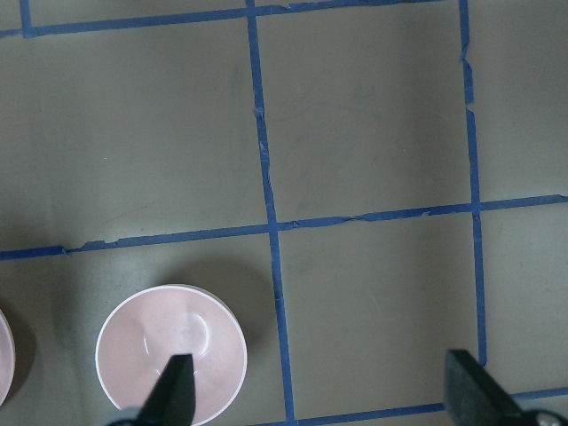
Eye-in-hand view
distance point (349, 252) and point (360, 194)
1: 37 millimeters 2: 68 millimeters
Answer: 2
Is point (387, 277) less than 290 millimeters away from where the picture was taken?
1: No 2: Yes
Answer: 1
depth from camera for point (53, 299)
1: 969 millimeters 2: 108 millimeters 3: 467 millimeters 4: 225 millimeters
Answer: 3
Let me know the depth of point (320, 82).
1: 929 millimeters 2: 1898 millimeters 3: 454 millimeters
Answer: 3
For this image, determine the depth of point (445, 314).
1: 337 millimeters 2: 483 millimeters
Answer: 2
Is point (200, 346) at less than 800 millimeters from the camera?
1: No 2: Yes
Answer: 2
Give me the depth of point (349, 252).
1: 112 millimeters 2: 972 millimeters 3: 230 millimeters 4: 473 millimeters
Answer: 4
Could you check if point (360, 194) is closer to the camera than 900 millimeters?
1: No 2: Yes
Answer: 2
